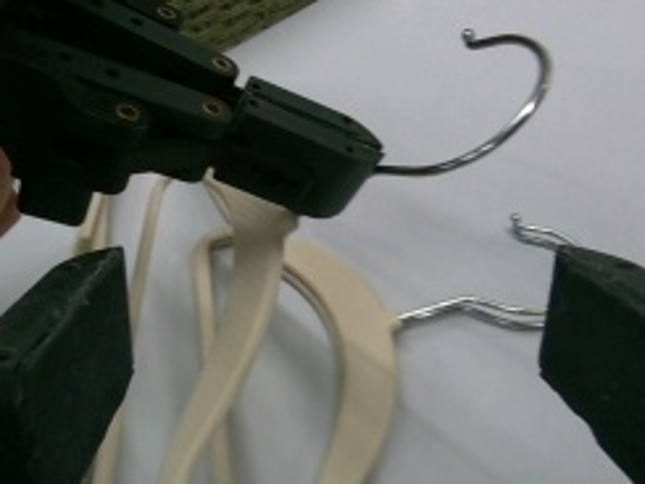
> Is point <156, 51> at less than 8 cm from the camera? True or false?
False
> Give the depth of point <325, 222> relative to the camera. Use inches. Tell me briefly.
In camera coordinates, point <325, 222> has a depth of 10.7 in.
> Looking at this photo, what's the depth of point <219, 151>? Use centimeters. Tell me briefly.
The depth of point <219, 151> is 13.8 cm.
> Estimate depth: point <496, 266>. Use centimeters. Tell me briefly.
Along the camera's viewing axis, point <496, 266> is 23.6 cm out.
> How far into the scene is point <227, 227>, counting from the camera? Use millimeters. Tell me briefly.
The distance from the camera to point <227, 227> is 275 mm.
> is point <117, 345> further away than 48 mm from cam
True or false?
True
